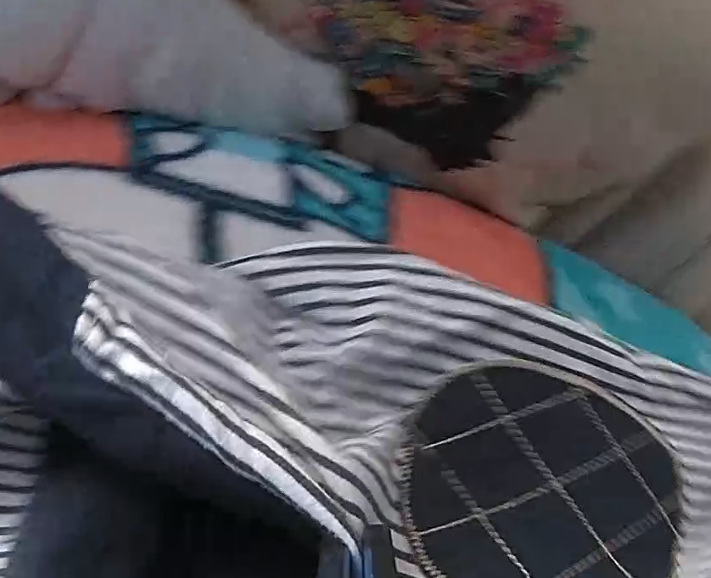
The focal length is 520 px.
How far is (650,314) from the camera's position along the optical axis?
17.26 inches

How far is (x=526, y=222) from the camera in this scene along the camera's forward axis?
0.417 m

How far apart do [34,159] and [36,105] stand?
0.207 feet

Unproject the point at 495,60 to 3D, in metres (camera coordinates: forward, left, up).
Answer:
(0.267, -0.076, 0.132)

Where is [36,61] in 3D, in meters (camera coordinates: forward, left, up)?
(0.228, 0.169, 0.135)

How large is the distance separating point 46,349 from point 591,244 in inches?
18.48

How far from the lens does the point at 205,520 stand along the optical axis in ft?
0.428

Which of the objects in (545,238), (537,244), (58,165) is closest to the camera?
(58,165)

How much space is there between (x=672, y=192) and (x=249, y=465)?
0.462 metres

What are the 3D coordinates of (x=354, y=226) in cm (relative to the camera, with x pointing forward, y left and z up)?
(29.9, 0.1, 3.6)

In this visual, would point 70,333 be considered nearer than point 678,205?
Yes

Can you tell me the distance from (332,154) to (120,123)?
0.465ft

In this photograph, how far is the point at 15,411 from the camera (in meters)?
0.127

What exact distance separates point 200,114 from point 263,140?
1.77 inches

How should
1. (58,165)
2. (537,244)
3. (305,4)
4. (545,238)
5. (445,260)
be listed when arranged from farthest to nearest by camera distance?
(545,238) → (537,244) → (445,260) → (305,4) → (58,165)

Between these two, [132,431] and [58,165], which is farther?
[58,165]

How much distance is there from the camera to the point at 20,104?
0.267 m

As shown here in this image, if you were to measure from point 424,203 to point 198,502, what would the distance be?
270mm

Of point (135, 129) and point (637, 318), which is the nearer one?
point (135, 129)

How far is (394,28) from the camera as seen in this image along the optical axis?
0.866 feet

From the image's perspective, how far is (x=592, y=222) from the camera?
444 mm

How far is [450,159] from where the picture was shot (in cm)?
33.8

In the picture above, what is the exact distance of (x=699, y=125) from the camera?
29.8 cm
